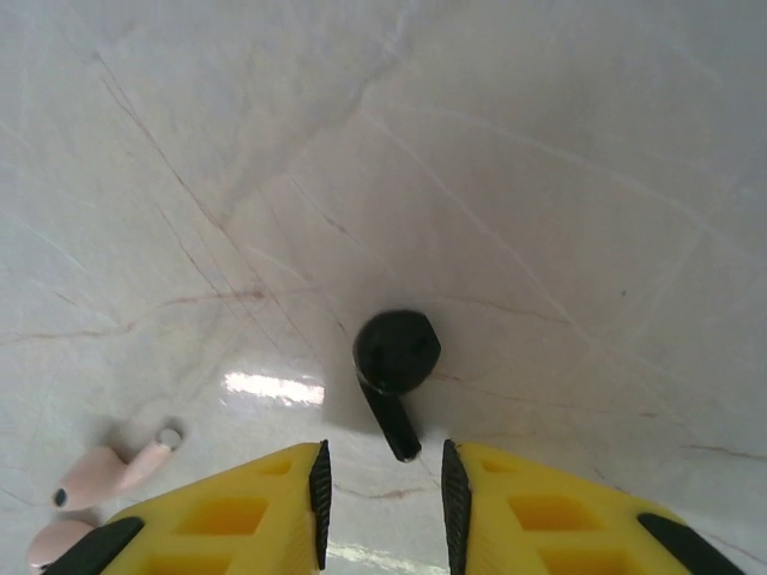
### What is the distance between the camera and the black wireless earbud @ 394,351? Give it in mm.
89 mm

